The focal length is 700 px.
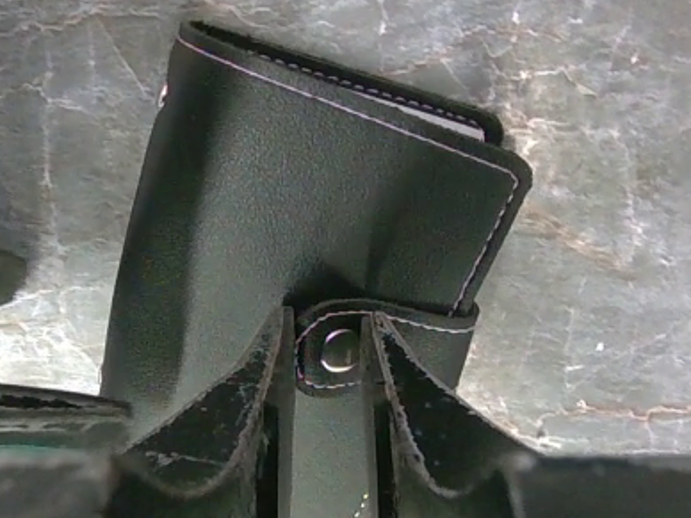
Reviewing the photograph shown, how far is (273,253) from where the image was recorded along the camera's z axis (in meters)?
0.15

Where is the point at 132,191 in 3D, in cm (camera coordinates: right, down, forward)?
(-5.1, -1.6, 16.7)

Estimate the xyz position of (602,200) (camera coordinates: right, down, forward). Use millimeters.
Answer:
(57, -13, 156)

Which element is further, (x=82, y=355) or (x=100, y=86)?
(x=82, y=355)

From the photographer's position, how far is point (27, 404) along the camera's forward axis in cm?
12.0

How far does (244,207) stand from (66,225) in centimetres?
5.4

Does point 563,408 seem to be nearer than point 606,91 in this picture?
No

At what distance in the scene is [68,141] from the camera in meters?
0.16

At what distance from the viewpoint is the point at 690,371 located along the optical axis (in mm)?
168

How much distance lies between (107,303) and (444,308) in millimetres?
87

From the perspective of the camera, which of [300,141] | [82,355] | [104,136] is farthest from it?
[82,355]

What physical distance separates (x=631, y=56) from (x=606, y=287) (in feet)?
0.17

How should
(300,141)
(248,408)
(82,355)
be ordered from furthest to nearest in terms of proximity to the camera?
(82,355) → (300,141) → (248,408)

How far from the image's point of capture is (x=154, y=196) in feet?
0.50

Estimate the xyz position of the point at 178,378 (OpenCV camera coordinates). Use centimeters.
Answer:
(-3.9, 2.8, 16.4)

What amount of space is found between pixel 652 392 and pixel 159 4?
0.15 metres

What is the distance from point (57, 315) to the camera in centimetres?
18.2

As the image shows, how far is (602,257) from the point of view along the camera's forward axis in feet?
0.53

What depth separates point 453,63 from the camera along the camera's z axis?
0.488 feet

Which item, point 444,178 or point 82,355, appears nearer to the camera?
point 444,178

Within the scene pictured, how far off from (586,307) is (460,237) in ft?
0.13

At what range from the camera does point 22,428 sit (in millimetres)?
118
